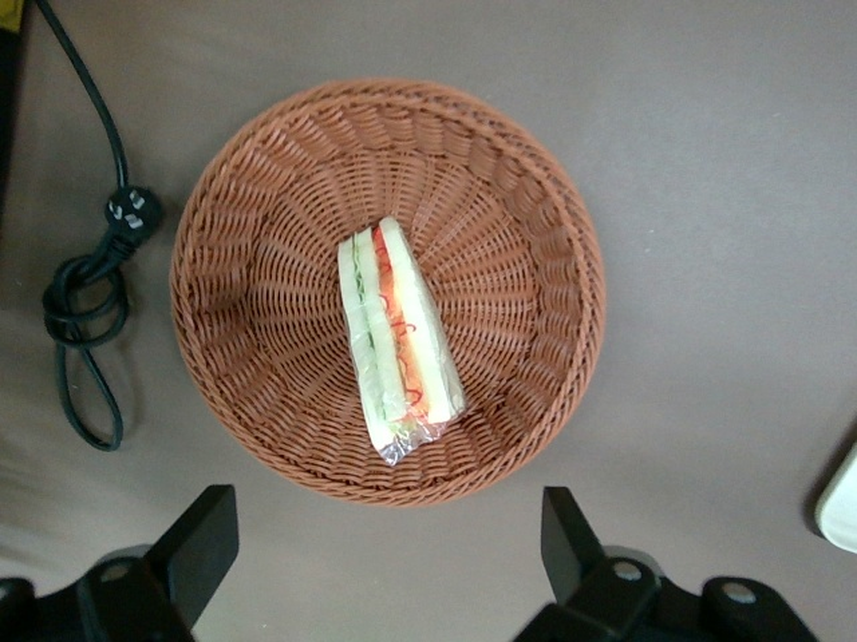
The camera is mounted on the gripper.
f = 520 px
Taking x as the pixel column, increasing rightward, which object would argmax over x return: the sandwich at (395, 337) or the plug at (133, 214)?
the sandwich
Someone behind the camera is looking at the sandwich at (395, 337). Which way should they turn their head to see the plug at (133, 214), right or left?
left
